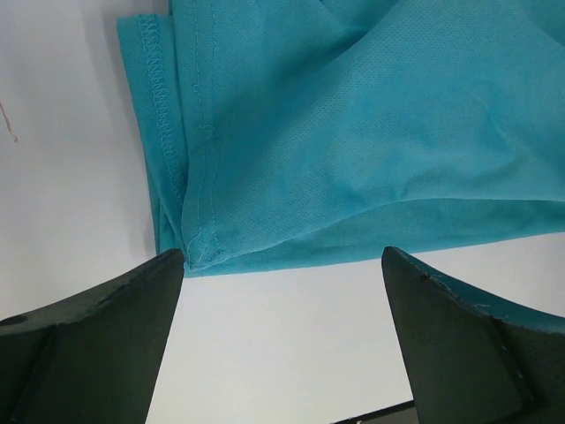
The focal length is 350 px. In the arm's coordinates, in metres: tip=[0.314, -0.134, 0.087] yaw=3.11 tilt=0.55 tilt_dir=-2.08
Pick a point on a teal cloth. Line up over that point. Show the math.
Teal cloth: pixel (316, 132)
Going straight down, the gripper lands at: (261, 218)
Offset right in the image ≈ 0.032 m
Offset up in the image ≈ 0.043 m
Image right, in the arm's axes = (cos(yaw), sin(yaw)) = (cos(3.11), sin(3.11)) = (-1.000, 0.032)
Image up, in the arm's axes = (-sin(yaw), cos(yaw)) = (-0.032, -1.000)
Move = offset right · image right + offset up · image up = 0.032 · (-1.000, 0.032) + 0.043 · (-0.032, -1.000) = (-0.033, -0.042) m
Goal = tip + move = (0.314, -0.134) + (-0.033, -0.042) = (0.281, -0.176) m
Distance to move = √((-0.033)² + (-0.042)²) = 0.053 m
Lined up before the move (within 0.02 m)? 0.053 ≥ 0.02, so no
